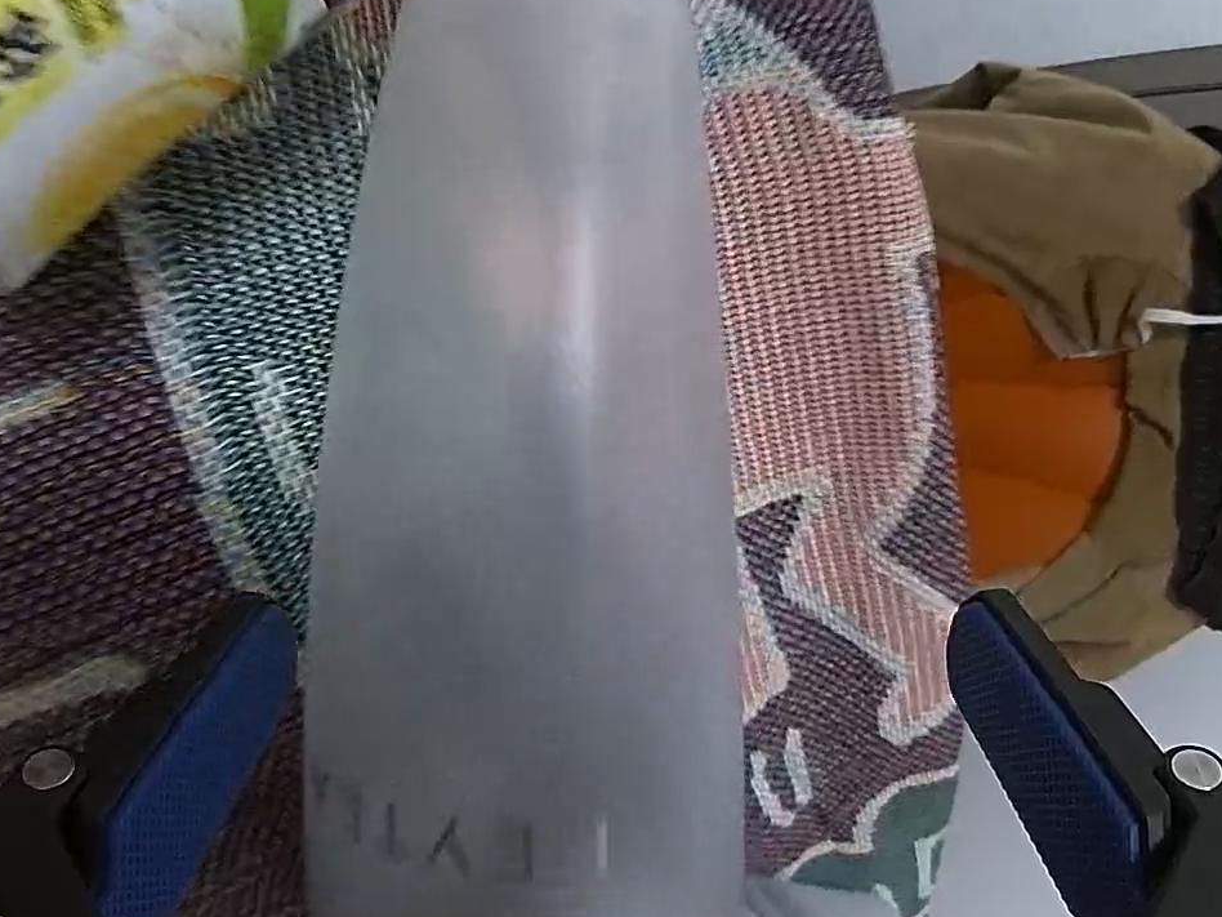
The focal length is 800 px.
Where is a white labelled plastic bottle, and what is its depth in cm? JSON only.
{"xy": [525, 711], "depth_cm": 9.2}
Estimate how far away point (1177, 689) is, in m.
0.897
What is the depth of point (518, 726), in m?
0.092
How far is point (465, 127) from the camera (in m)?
0.111
